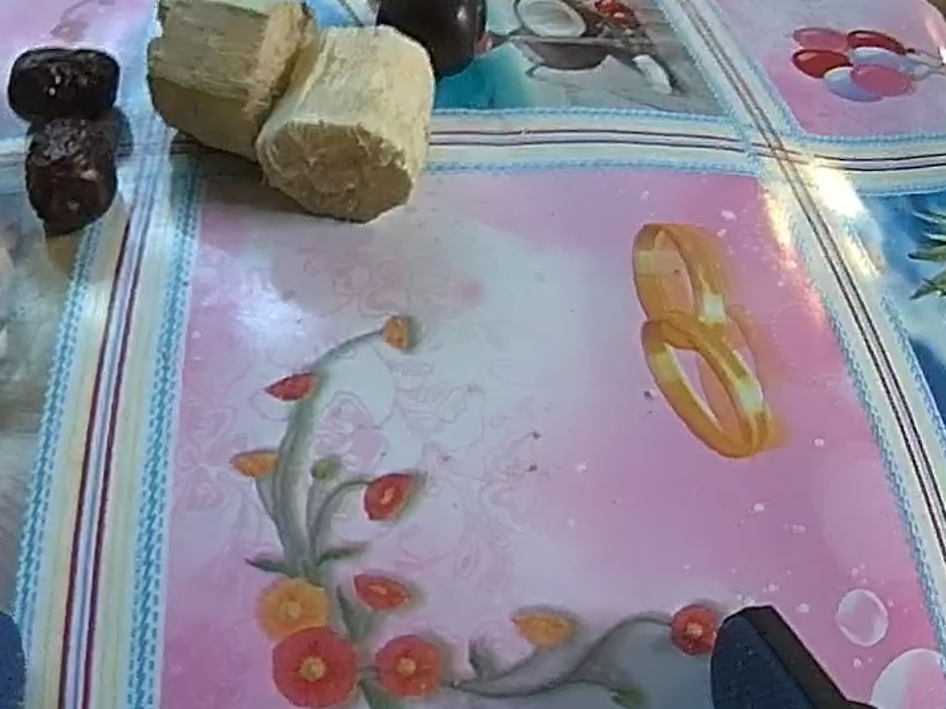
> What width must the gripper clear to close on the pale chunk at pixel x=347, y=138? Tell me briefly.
The estimated width of the pale chunk at pixel x=347, y=138 is 2.7 cm.
